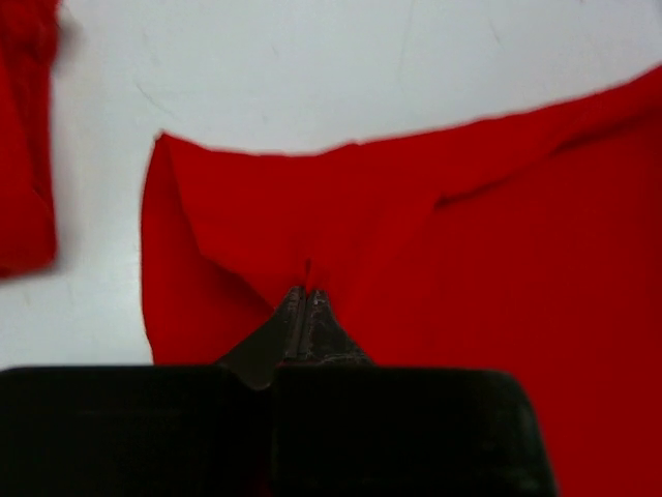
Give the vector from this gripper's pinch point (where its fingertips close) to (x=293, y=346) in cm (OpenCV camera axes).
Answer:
(-0.1, 0.4, -5.8)

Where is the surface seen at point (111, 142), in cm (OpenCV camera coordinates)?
(-15.0, -7.8, 28.5)

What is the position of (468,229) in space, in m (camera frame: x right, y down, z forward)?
(0.112, -0.018, 0.312)

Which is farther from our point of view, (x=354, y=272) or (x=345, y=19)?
(x=345, y=19)

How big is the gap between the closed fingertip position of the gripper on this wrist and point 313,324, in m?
0.04

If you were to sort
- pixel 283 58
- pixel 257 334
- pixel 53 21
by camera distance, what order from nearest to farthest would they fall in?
pixel 257 334, pixel 53 21, pixel 283 58

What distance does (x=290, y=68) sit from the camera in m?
0.33

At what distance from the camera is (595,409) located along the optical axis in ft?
0.93

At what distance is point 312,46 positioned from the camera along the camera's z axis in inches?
13.42

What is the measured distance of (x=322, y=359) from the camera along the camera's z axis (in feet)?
0.27

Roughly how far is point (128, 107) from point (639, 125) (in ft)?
1.45

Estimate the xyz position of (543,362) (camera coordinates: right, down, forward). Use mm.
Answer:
(158, 79, 289)

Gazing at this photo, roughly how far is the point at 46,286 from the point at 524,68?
455 mm

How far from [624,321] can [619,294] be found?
0.071 ft

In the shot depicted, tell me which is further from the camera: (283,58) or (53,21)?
(283,58)

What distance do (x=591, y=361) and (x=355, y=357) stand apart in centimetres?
29.2

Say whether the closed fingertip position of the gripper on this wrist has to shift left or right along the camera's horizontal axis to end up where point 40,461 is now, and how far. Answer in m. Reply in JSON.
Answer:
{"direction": "left", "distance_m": 0.016}

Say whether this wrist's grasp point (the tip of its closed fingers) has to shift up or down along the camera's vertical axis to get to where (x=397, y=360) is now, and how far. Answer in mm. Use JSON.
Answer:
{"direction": "down", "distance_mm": 55}

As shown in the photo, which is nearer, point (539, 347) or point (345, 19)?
point (539, 347)

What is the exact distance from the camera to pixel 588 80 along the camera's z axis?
423mm

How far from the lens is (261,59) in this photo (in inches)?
12.83

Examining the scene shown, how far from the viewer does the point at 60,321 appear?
0.26 metres

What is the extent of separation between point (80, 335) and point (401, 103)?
307 mm

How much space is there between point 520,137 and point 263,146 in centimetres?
21.2

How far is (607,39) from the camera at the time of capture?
0.44 metres

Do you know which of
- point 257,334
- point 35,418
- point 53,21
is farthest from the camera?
point 53,21

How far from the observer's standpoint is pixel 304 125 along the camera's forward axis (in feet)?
1.07
